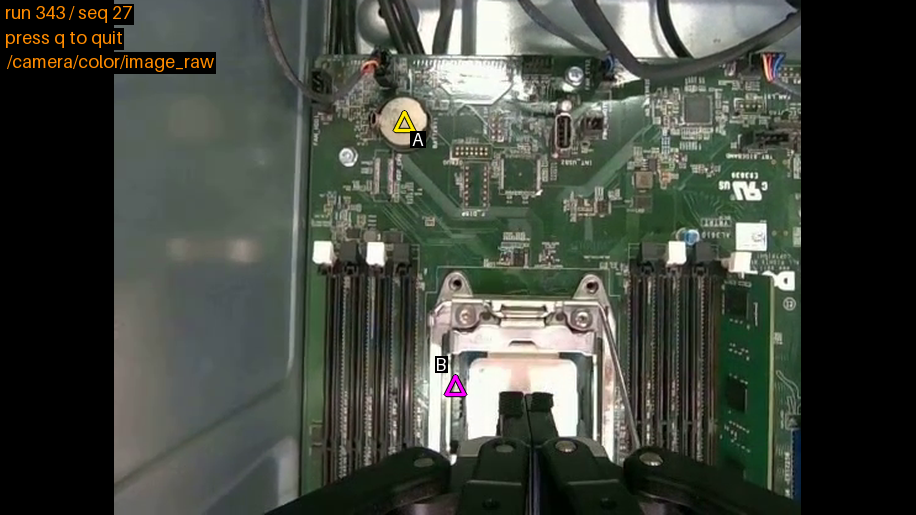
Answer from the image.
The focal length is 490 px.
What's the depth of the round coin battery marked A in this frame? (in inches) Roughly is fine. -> Its depth is about 8 inches.
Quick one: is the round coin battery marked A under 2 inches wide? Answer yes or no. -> Yes.
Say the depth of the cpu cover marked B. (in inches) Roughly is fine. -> About 8 inches.
